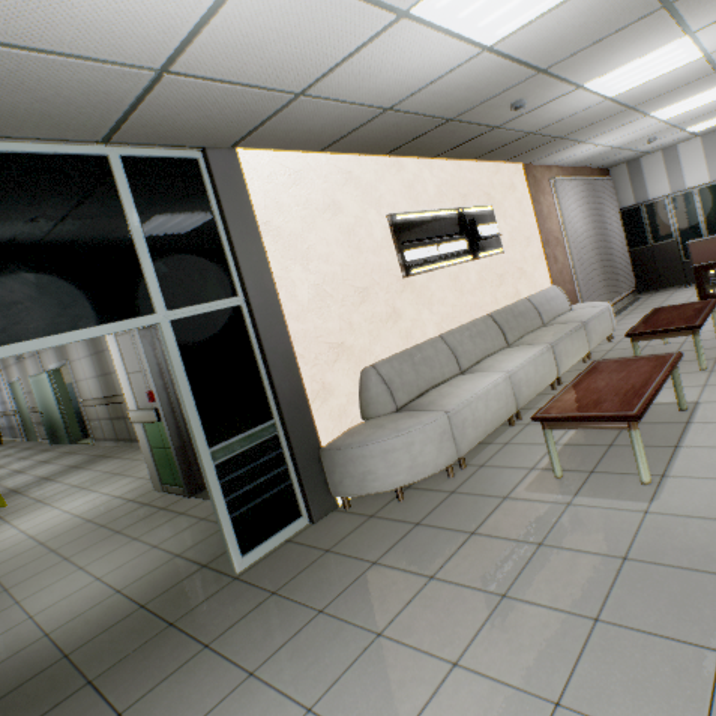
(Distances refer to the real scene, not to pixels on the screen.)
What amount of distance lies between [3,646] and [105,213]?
3.25 metres

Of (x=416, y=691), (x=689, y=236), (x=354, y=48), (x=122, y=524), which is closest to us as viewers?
(x=416, y=691)

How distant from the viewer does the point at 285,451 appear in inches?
168

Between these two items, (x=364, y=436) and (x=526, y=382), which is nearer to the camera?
(x=364, y=436)

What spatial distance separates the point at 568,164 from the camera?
9275 millimetres

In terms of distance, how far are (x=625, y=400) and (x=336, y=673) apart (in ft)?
8.60

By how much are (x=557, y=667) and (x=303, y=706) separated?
119 cm

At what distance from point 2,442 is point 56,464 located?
9.91 m

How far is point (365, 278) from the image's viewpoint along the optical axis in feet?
16.6

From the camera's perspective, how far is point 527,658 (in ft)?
7.37

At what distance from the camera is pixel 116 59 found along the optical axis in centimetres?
246

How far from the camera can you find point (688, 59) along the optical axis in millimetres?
4593

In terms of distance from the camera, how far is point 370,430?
4.29 m

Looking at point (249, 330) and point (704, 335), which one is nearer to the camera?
point (249, 330)

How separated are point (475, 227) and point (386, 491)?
3.87m

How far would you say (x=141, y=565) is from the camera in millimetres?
4551

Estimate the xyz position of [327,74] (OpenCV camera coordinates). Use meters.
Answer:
(-0.20, -1.94, 3.16)

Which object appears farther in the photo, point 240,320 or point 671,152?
point 671,152

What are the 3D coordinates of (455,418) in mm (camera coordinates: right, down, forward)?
(902, 532, 4378)

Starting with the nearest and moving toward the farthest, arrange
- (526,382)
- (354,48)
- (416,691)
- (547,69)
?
(416,691) < (354,48) < (547,69) < (526,382)

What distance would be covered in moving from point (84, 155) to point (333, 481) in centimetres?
315

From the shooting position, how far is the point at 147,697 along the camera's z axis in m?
2.82

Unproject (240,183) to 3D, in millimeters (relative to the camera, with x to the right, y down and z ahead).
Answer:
(-993, -1507, 4097)
